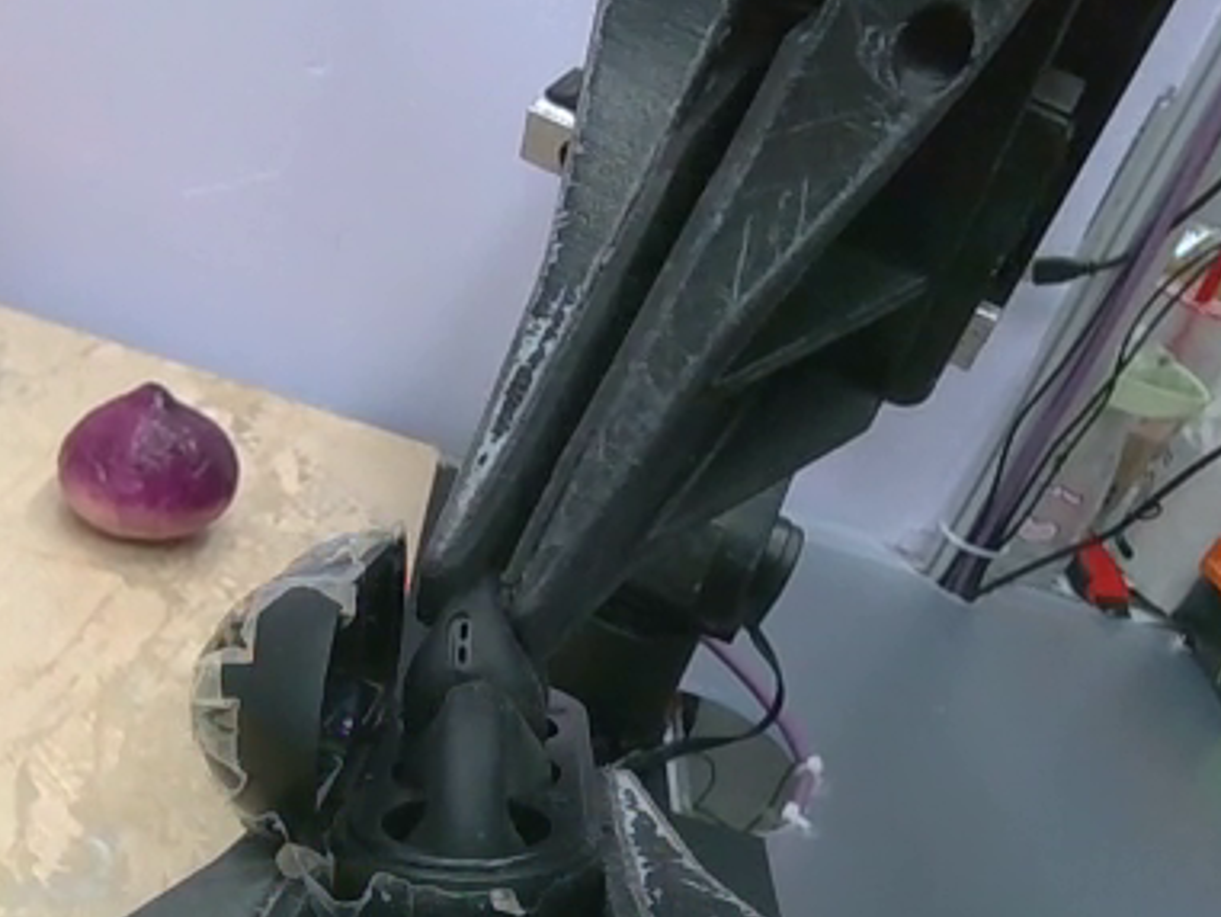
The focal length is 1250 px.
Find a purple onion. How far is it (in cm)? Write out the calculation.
Pixel: (145, 469)
Endpoints: (91, 413), (204, 526)
Size in pixels = √((204 - 91)² + (526 - 413)²) = 160 px
Real size ≈ 6.6 cm
Distance from the camera = focal length × real size / size in pixels = 1250 × 6.6 / 160 = 51.6 cm
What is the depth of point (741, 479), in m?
0.164
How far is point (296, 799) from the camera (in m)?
0.105
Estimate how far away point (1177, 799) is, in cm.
65.9
